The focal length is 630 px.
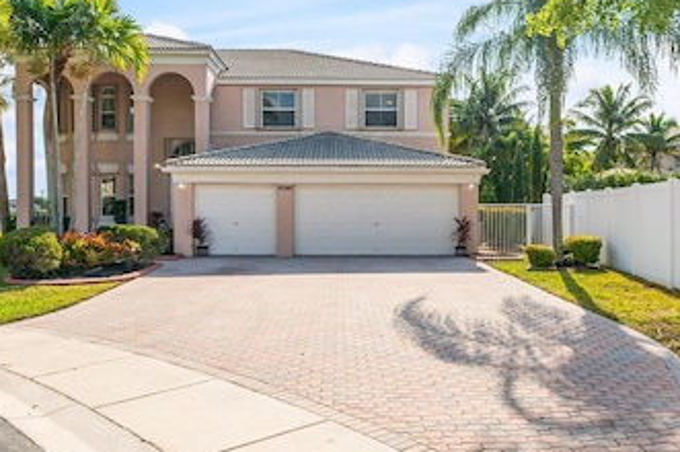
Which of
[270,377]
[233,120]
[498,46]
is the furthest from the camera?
[233,120]

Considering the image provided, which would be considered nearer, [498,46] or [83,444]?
[83,444]

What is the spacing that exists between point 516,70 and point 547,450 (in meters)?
13.9

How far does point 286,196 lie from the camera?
20.6 meters

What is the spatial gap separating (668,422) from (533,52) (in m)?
13.2

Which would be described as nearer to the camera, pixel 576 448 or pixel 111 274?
pixel 576 448

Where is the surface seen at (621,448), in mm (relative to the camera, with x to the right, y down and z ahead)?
(2125, 1674, 4715)

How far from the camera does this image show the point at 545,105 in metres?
17.0

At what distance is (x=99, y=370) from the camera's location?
7318 mm

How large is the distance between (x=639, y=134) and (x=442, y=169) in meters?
22.4

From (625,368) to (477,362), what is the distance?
1611 mm

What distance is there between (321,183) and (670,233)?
430 inches

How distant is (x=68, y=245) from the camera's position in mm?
16316

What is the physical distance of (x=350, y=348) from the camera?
26.7 ft

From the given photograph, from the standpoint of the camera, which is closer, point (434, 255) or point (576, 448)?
point (576, 448)

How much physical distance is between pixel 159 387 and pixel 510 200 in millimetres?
27899

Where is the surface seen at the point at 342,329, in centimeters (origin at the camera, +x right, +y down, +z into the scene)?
(4, 153, 933)

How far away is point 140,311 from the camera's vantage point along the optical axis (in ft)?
36.5

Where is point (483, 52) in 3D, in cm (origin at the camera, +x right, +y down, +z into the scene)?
(401, -483, 1724)

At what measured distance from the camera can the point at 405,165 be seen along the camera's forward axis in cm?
2058

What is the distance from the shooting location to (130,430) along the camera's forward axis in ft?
17.7

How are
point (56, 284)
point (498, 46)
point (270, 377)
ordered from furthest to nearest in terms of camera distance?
1. point (498, 46)
2. point (56, 284)
3. point (270, 377)

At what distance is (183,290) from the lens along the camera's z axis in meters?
13.4
